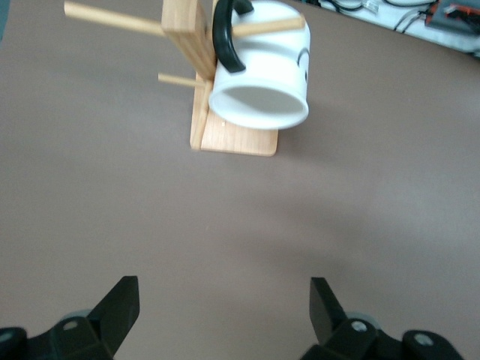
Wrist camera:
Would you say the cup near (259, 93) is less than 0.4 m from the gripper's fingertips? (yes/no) Yes
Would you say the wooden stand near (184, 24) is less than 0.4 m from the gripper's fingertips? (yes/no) Yes
